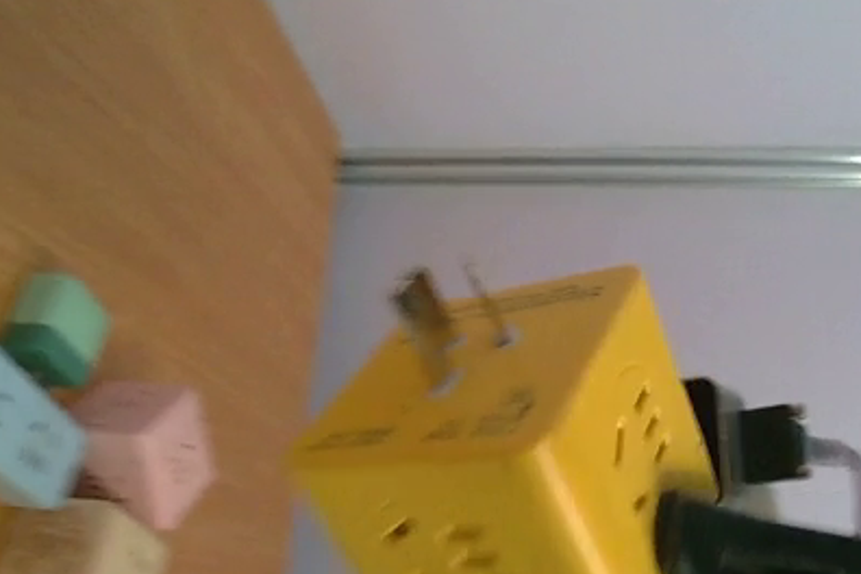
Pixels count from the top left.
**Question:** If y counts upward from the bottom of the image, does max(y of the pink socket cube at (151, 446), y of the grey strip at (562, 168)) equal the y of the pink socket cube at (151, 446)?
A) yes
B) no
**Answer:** B

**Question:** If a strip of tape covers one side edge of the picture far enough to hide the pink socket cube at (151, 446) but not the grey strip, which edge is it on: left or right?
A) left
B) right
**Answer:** A

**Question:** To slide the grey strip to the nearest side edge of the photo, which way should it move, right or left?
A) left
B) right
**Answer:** B

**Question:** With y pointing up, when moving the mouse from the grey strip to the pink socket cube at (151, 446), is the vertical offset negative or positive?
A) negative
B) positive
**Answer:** A

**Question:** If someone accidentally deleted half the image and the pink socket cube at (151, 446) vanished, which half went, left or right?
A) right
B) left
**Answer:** B

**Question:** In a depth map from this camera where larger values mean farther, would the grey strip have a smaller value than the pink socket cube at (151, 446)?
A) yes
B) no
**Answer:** B

